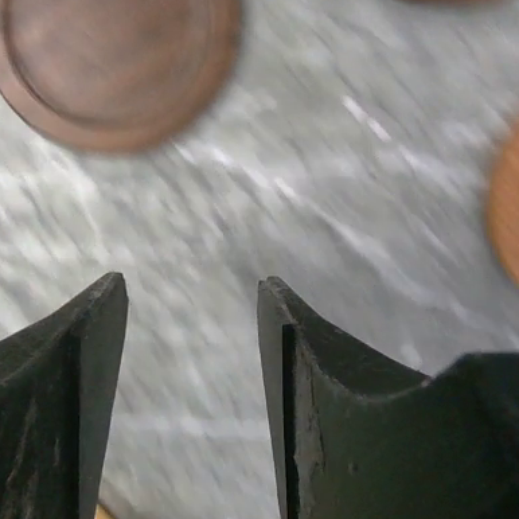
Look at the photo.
With the gripper as reference, the brown coaster at pixel 110,8 sits to the left.
For the fingertips to be even with the brown coaster at pixel 110,8, the arm must advance 8.2 centimetres.
